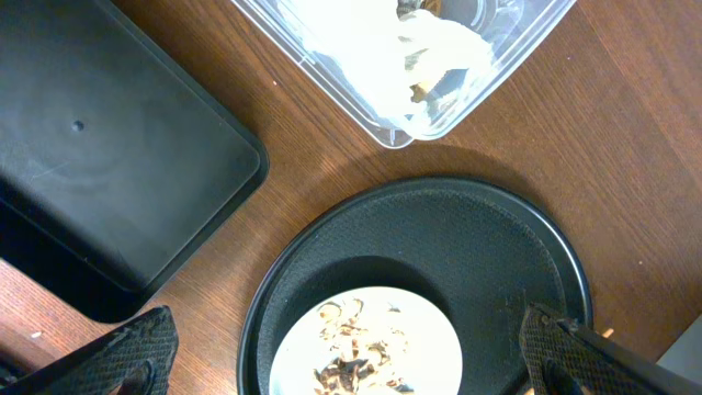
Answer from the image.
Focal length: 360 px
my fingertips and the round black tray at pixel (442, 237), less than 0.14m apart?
No.
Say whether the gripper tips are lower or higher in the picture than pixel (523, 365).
The gripper tips are higher in the picture.
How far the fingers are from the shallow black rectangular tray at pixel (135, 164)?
I'd put it at 272mm.
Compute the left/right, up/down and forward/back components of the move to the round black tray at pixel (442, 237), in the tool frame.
Move the gripper 88mm right, 115mm down and 226mm forward.
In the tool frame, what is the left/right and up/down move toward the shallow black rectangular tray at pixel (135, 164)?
The gripper should go 178mm left and 30mm down.
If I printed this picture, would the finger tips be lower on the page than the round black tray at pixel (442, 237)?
Yes.
